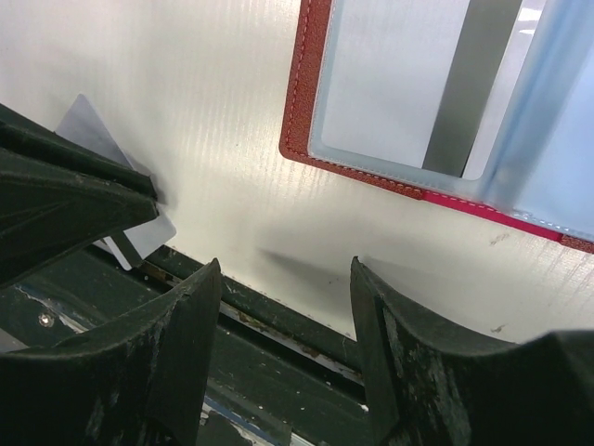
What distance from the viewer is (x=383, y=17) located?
0.110 meters

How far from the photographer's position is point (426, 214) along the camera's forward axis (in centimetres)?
13.3

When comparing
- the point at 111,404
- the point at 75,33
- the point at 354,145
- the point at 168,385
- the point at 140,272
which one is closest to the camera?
the point at 111,404

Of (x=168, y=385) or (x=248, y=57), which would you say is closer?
(x=168, y=385)

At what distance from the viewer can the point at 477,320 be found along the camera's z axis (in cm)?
13.8

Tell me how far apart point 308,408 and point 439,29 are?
0.181 meters

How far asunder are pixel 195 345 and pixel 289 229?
0.213ft

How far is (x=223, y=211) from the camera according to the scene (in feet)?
0.559

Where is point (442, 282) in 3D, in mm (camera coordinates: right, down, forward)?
(55, 22, 139)

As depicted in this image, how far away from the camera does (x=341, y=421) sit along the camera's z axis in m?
0.186

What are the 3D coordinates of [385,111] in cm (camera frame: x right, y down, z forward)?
(2.8, -3.7, 11.9)

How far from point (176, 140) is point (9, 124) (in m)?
0.062

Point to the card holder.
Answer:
(295, 102)

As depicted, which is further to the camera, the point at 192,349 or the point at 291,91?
the point at 291,91

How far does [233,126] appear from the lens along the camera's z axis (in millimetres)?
153

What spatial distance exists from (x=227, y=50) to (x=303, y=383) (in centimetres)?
16.0

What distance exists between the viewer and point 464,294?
0.450 feet

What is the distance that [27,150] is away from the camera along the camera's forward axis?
0.476ft
